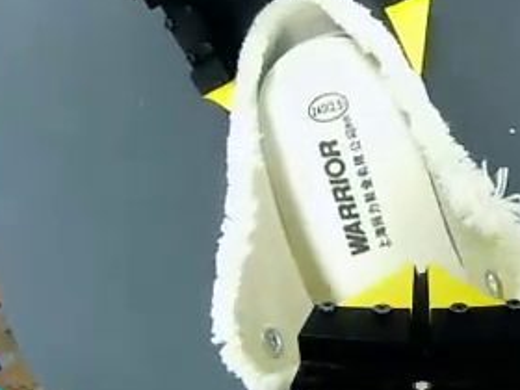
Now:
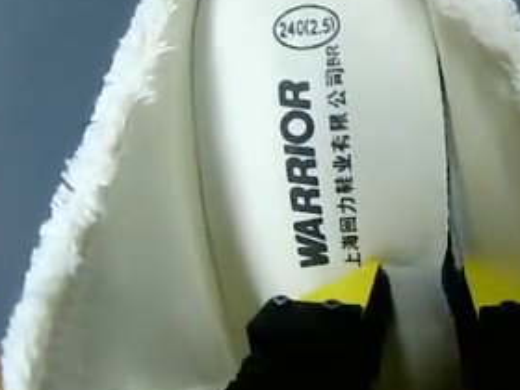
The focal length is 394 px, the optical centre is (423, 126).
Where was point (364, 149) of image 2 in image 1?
[379, 174]
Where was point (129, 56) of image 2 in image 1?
[241, 146]
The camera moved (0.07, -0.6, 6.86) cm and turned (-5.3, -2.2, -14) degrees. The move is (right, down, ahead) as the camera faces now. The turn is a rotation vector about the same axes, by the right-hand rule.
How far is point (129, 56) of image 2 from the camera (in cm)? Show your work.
Same point in image 1: (241, 146)
Lens distortion: too large to triangulate
Depth by eye ≈ 6.1 cm
